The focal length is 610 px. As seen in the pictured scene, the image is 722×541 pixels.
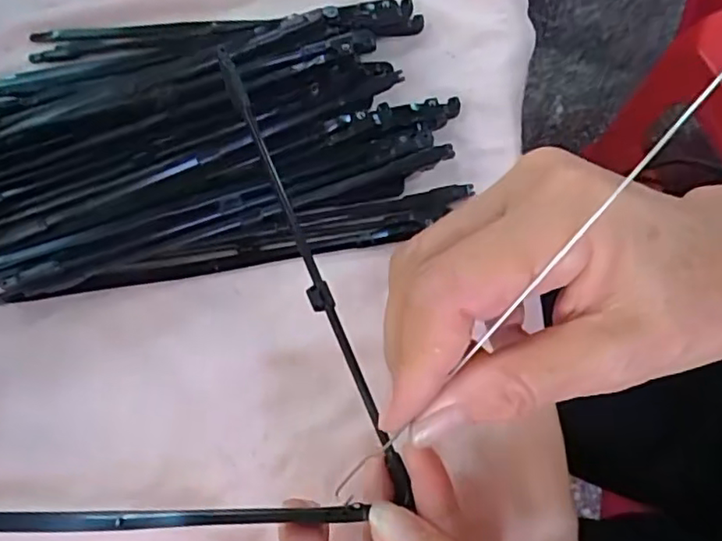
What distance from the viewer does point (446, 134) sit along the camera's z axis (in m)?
0.268

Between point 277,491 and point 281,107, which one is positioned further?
point 281,107

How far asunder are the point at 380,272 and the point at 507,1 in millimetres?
156

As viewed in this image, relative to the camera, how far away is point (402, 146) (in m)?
0.251

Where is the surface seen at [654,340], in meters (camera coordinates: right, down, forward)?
(0.080, 0.019, 0.167)

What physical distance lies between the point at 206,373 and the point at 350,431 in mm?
60

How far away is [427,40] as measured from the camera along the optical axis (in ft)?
0.947

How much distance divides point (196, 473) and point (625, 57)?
95.6 centimetres

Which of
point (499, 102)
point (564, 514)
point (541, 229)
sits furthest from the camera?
point (499, 102)

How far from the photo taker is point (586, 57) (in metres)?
0.960

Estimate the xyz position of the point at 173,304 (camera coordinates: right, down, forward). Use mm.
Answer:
(-75, 14, 246)

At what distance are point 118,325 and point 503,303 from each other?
160 millimetres

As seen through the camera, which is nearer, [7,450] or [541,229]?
[541,229]

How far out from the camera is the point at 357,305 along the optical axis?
0.776 feet

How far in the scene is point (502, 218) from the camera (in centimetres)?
16.6

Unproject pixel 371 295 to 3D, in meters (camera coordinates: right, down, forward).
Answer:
(0.004, 0.010, 0.239)

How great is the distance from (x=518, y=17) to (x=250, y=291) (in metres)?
0.185

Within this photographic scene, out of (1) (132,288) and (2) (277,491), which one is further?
(1) (132,288)

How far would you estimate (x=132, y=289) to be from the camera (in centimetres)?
24.9

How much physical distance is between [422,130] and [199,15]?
13.1 cm

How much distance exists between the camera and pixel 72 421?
0.231 m

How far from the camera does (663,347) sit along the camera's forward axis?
6.62 inches

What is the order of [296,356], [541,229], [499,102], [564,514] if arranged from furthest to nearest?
[499,102], [296,356], [564,514], [541,229]
